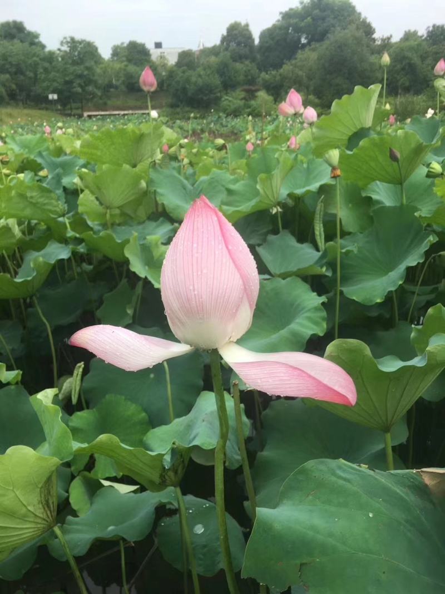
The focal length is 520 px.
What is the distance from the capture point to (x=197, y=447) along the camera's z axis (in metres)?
0.65

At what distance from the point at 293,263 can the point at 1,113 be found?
23231 millimetres

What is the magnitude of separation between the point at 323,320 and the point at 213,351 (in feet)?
1.29

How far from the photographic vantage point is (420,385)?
0.53 meters

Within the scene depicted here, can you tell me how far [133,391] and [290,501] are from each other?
516mm

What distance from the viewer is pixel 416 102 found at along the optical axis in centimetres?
770

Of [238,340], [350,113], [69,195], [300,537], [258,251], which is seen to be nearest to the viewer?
[300,537]

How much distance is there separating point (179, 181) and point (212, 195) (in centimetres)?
10

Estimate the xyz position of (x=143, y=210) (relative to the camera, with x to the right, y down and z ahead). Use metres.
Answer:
(-0.20, -0.22, 1.31)

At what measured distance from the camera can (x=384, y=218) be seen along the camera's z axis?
994 millimetres

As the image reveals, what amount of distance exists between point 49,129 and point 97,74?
3314 cm

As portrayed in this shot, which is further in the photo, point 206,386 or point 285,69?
point 285,69

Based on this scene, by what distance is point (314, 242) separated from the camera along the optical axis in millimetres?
1220

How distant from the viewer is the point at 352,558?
38cm

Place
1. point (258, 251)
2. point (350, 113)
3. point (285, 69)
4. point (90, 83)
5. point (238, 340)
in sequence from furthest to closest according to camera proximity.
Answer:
point (90, 83) > point (285, 69) > point (350, 113) > point (258, 251) > point (238, 340)

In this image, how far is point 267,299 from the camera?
89 cm

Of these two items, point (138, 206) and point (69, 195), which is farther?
point (69, 195)

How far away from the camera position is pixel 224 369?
892 millimetres

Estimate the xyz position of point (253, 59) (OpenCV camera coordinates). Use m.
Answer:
(2.34, -17.98, 39.44)

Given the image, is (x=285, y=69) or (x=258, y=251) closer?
(x=258, y=251)

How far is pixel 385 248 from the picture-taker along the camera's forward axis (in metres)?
0.99

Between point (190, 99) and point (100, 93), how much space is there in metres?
11.0

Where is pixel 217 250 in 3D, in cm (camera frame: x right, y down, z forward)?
(0, -3, 38)
